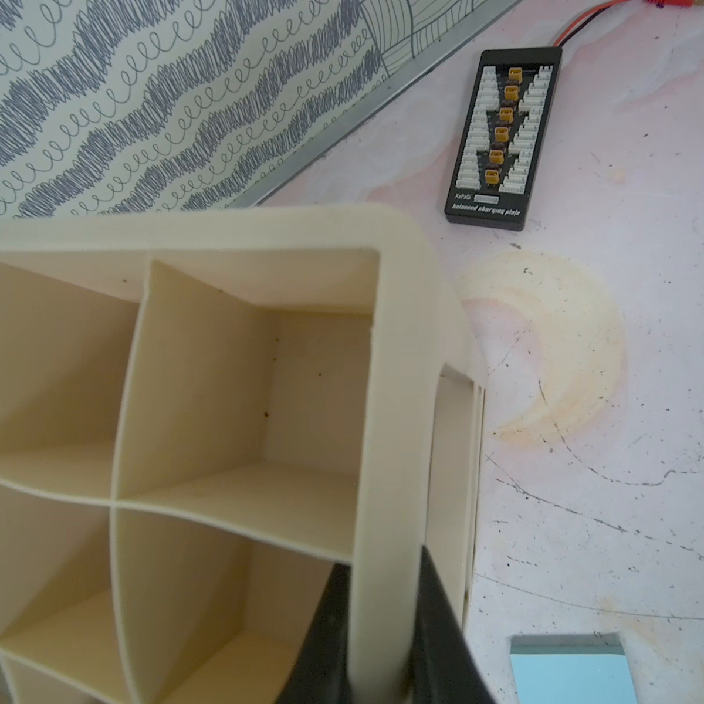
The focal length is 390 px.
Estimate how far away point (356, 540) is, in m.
0.068
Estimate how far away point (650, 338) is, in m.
0.294
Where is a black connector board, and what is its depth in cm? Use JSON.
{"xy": [517, 74], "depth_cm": 33.4}
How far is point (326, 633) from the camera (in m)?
0.067
